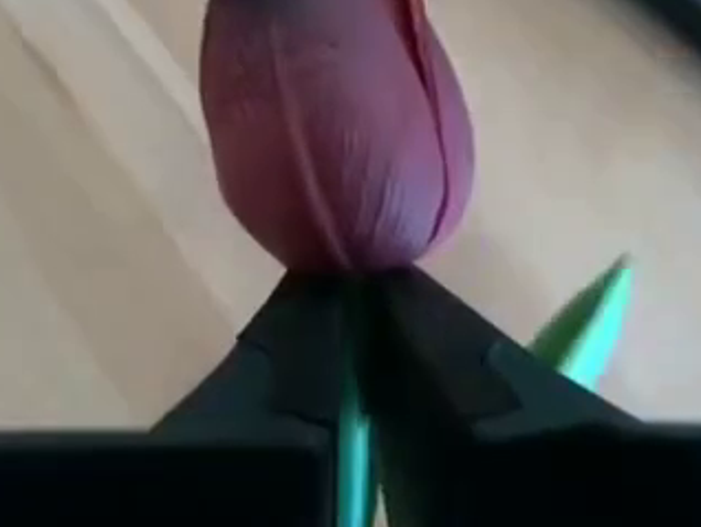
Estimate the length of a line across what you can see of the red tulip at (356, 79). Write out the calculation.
Actual span: about 3.5 cm
Edge pixels: (203, 113), (448, 60)
Span in the image = sqrt((448 - 203)^2 + (113 - 60)^2) = 251 px
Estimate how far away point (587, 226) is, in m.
0.248
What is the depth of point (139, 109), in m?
0.291
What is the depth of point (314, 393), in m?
0.065
